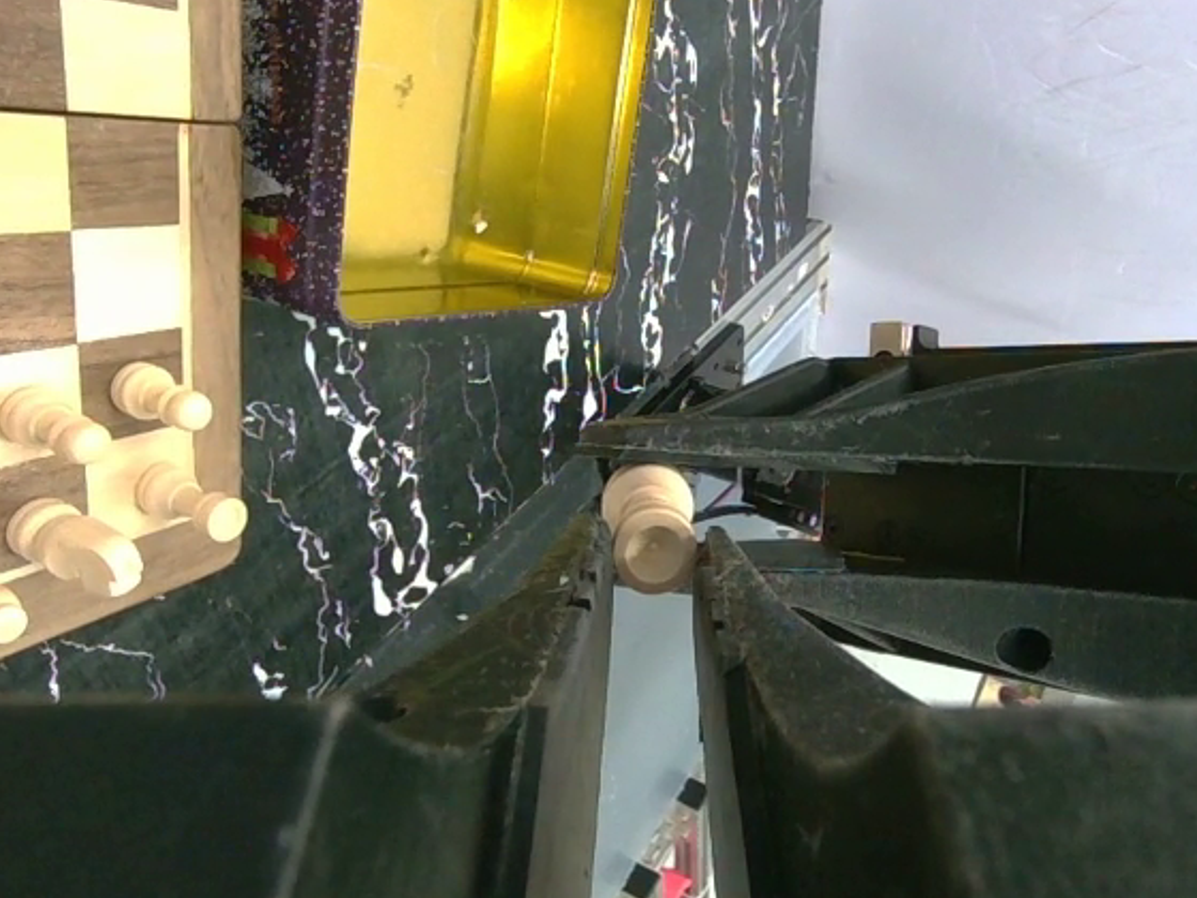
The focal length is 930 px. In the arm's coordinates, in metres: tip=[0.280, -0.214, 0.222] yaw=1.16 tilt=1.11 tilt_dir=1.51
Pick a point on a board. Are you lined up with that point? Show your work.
Board: at (9, 242)
Going straight down, the gripper lands at: (648, 531)
Gap right in the picture ≈ 0.010 m (as if seen from straight overhead; perspective puts the point's pixel left of the landing spot)
Gap up in the picture ≈ 0.013 m
Picture right, in the arm's axes = (cos(yaw), sin(yaw)) = (cos(1.16), sin(1.16)) = (0.399, 0.917)
Picture up, in the arm's axes = (-sin(yaw), cos(yaw)) = (-0.917, 0.399)
Move = gap right × picture right + gap up × picture up = 0.010 × (0.399, 0.917) + 0.013 × (-0.917, 0.399) = (-0.008, 0.014) m
Target = tip + move = (0.280, -0.214) + (-0.008, 0.014) = (0.272, -0.200) m
Length of the move = √((-0.008)² + 0.014²) = 0.016 m
Lined up (within 0.02 m)? 0.016 < 0.02, so yes
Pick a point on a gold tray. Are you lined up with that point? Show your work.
Gold tray: at (507, 5)
Going straight down, the gripper lands at: (648, 531)
Gap right in the picture ≈ 0.241 m (as if seen from straight overhead; perspective puts the point's pixel left of the landing spot)
Gap up in the picture ≈ 0.036 m
Picture right, in the arm's axes = (cos(yaw), sin(yaw)) = (cos(1.16), sin(1.16)) = (0.399, 0.917)
Picture up, in the arm's axes = (-sin(yaw), cos(yaw)) = (-0.917, 0.399)
Move = gap right × picture right + gap up × picture up = 0.241 × (0.399, 0.917) + 0.036 × (-0.917, 0.399) = (0.063, 0.235) m
Target = tip + move = (0.280, -0.214) + (0.063, 0.235) = (0.343, 0.021) m
Length of the move = √(0.063² + 0.235²) = 0.243 m
Lined up (within 0.02 m)? 0.243 ≥ 0.02, so no
